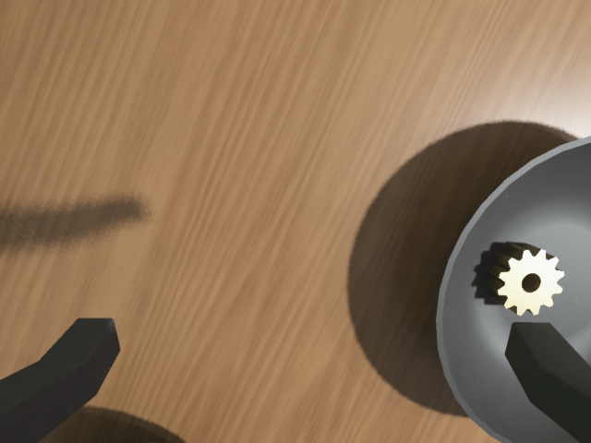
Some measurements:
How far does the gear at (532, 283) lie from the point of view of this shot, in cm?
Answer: Roughly 24.5 cm.
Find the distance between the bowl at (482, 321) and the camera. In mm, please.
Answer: It's about 255 mm away.
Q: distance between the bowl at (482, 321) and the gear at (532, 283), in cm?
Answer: Around 3.3 cm, point to point.
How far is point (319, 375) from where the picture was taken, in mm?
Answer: 256 mm.
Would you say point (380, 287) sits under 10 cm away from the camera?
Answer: no
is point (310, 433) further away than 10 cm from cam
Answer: yes
